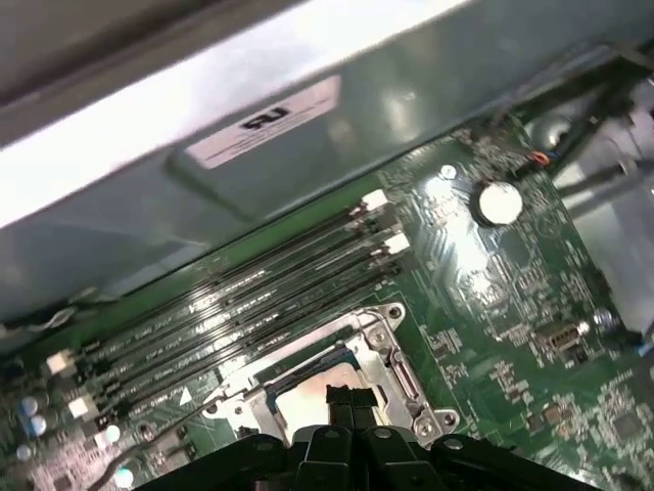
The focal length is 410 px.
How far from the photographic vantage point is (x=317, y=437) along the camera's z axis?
11.1 centimetres

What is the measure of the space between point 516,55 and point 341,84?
7.8 cm

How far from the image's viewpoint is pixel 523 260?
0.194m

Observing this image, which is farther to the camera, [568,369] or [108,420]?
[568,369]

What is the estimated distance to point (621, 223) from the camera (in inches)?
8.28

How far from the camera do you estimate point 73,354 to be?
0.558 feet

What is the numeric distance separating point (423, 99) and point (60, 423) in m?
0.206

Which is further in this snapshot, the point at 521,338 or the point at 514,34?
the point at 521,338

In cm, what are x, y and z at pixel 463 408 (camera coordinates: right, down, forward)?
(6.5, 7.5, 19.1)

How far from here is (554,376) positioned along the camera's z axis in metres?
0.193

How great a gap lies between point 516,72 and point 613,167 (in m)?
0.107

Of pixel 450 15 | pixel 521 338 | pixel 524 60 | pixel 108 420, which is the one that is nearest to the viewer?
pixel 450 15

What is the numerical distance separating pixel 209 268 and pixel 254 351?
4.4 cm

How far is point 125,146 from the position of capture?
0.210 ft

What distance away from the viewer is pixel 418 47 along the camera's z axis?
7.9 centimetres

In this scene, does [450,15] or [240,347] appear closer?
[450,15]

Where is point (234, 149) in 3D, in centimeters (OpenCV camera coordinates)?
(-1.9, -2.1, 8.3)

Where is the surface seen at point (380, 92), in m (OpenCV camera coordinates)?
(0.012, -0.037, 0.094)

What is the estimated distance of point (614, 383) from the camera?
194 mm

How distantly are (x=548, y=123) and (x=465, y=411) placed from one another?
154 mm

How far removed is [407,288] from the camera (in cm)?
19.1

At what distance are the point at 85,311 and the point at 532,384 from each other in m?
0.212

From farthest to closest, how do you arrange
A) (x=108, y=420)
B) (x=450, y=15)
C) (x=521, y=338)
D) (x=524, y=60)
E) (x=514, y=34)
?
(x=521, y=338), (x=108, y=420), (x=524, y=60), (x=514, y=34), (x=450, y=15)
